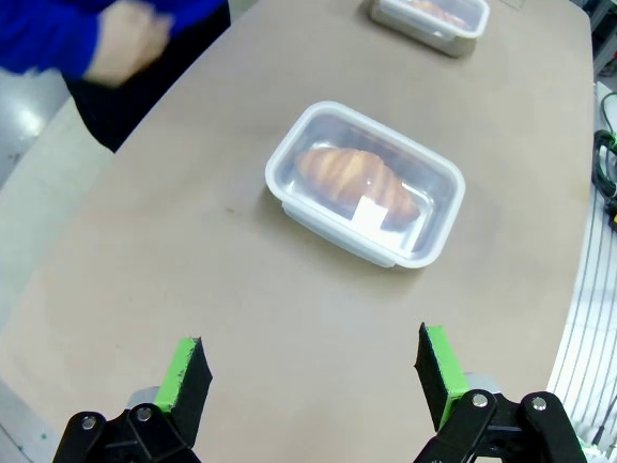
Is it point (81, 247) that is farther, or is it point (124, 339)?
point (81, 247)

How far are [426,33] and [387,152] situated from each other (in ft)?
0.823

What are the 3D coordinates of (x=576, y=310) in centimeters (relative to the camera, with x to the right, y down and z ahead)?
(46.9, 13.9, 55.8)

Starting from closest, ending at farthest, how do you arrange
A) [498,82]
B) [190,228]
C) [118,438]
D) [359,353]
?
[118,438] → [359,353] → [190,228] → [498,82]

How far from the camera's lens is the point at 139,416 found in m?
0.091

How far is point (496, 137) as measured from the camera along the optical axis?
1.618 ft

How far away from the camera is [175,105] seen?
0.468 metres

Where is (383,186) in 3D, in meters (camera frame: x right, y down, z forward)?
(0.080, -0.048, 0.406)

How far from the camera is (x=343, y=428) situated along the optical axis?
0.352 m

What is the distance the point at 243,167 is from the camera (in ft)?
1.451

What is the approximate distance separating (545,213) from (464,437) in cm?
47.9

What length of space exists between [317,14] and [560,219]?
0.476m

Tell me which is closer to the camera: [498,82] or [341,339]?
[341,339]

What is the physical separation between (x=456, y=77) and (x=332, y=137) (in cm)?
24.9

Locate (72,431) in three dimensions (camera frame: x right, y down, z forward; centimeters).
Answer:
(-6.2, 5.3, 8.0)

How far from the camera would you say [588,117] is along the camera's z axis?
537 mm

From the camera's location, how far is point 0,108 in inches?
59.53

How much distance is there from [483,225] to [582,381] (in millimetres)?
373

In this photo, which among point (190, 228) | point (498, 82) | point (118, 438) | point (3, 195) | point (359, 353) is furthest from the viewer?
point (3, 195)

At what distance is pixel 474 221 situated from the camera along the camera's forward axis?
44.3 cm

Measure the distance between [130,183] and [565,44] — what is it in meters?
0.824

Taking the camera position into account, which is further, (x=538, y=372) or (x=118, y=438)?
(x=538, y=372)

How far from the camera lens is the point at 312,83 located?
1.624ft
